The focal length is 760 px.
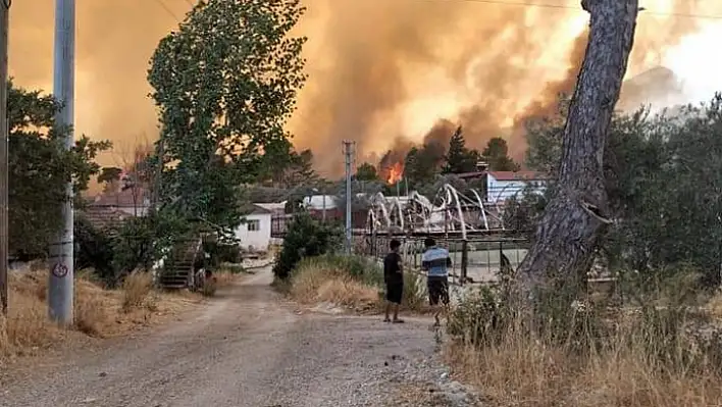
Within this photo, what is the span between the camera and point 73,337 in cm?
1245

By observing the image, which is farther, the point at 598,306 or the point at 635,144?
the point at 635,144

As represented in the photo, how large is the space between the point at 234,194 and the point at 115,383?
1177 inches

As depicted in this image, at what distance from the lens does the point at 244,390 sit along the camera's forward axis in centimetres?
781

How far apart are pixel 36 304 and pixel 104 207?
105 feet

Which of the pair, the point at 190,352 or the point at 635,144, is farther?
the point at 635,144

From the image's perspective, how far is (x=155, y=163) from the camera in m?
37.6

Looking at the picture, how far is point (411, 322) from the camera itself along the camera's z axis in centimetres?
1495

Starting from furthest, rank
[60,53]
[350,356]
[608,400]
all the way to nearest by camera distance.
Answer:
1. [60,53]
2. [350,356]
3. [608,400]

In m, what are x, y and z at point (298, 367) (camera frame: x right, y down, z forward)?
(-0.76, 1.99, 9.23)

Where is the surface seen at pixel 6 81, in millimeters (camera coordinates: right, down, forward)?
(-5300, -1830, 11391)

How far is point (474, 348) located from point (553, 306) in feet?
3.19

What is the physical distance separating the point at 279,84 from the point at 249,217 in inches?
1771

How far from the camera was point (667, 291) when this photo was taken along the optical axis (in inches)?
277

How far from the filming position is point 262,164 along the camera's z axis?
3753 cm

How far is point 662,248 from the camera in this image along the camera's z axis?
51.4 feet

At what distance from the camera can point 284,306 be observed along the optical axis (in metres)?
24.2

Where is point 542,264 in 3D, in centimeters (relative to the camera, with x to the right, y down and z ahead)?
(229, 77, 962)

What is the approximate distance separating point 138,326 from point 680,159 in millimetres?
11864

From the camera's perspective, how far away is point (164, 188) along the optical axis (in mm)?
37531

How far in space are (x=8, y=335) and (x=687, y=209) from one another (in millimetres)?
12709

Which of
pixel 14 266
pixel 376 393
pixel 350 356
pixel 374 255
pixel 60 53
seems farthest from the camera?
pixel 374 255

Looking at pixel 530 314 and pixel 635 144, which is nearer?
pixel 530 314
